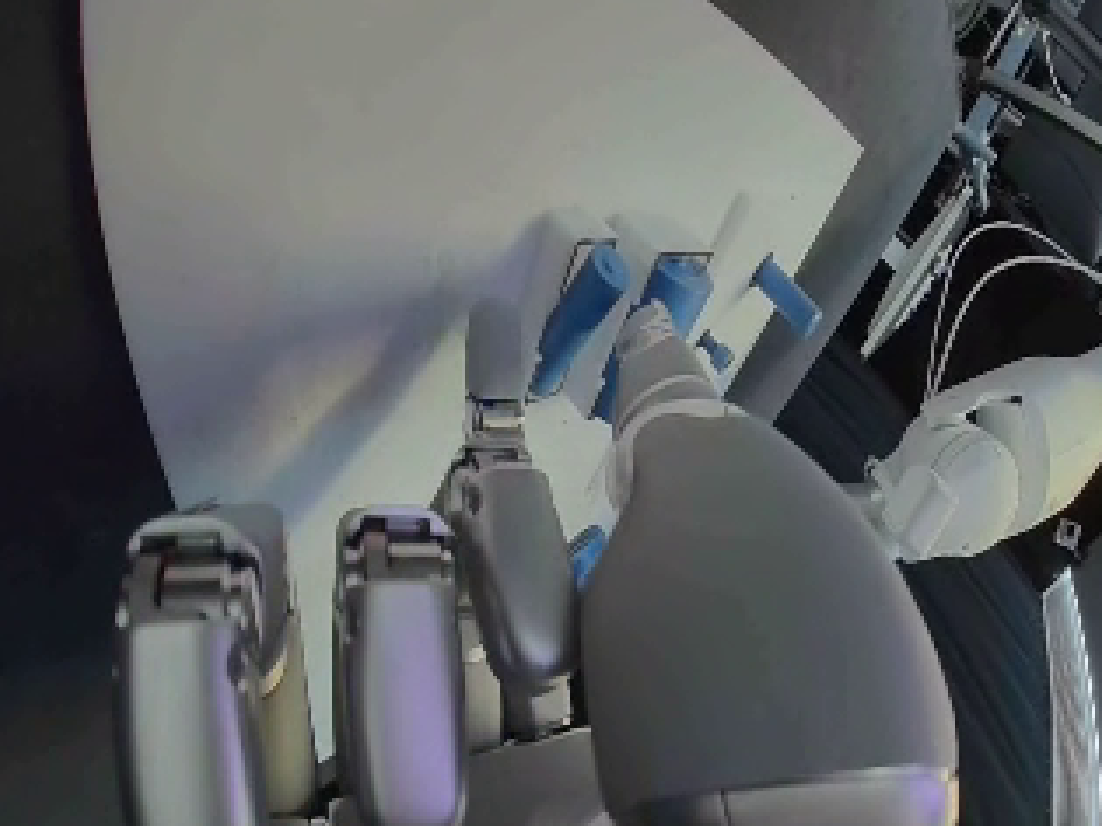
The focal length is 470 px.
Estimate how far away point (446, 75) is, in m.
0.087
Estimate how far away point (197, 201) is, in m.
0.068
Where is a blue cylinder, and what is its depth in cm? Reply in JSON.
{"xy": [599, 281], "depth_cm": 13.1}
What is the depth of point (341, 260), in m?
0.099
